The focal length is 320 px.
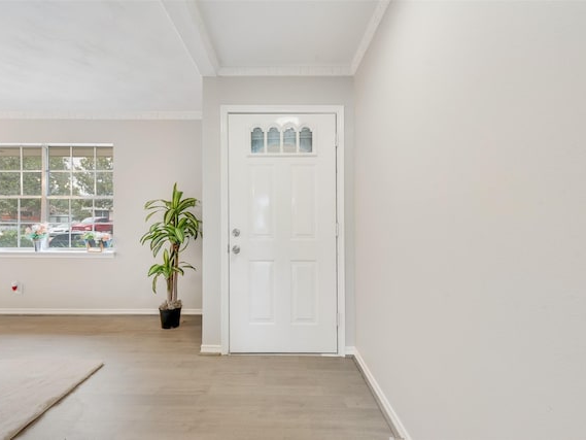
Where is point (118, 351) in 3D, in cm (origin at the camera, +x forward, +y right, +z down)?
(285, -158, 120)

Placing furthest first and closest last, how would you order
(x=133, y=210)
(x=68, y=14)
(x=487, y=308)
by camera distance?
(x=133, y=210)
(x=68, y=14)
(x=487, y=308)

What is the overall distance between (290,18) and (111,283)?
360 centimetres

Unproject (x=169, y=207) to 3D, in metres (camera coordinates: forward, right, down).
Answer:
(3.78, -1.48, -0.15)

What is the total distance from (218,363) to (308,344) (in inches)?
30.4

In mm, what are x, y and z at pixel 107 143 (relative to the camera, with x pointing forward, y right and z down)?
(3979, -2350, -964)

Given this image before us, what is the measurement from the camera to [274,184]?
9.19 feet

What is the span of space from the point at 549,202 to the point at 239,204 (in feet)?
7.49

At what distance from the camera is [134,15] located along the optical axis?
6.88ft

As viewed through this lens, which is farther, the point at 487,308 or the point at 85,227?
the point at 85,227

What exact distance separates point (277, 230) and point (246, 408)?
1.37 metres

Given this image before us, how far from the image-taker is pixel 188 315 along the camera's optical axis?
395 cm

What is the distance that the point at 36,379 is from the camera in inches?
88.8

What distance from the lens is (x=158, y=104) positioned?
3722mm

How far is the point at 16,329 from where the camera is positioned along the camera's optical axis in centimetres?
339

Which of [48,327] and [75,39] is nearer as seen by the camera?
[75,39]

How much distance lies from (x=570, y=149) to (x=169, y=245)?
12.9 ft

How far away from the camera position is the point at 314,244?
2.82m

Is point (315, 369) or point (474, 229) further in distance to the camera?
point (315, 369)

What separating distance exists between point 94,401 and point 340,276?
2.00 meters

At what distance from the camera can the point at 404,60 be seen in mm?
1684

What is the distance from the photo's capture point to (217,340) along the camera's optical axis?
9.12 ft

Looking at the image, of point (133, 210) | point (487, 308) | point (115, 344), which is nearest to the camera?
point (487, 308)
